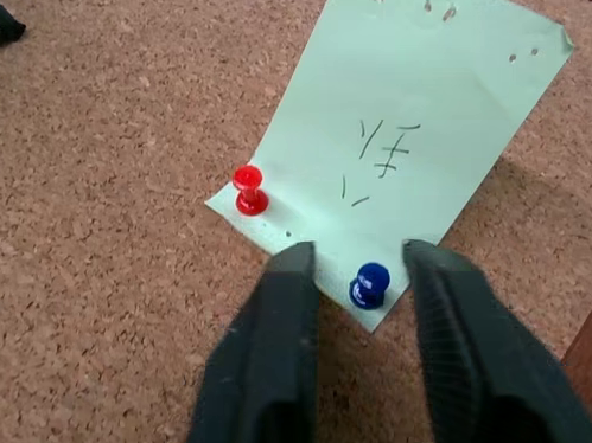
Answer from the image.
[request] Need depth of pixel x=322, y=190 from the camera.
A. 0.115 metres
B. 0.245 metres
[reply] A. 0.115 metres
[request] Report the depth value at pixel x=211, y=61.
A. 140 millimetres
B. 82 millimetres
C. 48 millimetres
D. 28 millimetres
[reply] A. 140 millimetres
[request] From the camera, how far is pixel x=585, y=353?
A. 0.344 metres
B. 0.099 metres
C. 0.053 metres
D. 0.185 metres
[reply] B. 0.099 metres
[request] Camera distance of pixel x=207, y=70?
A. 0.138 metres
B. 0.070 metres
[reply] A. 0.138 metres
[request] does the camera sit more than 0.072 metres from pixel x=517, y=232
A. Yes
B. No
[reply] A. Yes
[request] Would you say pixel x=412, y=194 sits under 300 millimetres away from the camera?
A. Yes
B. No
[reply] A. Yes
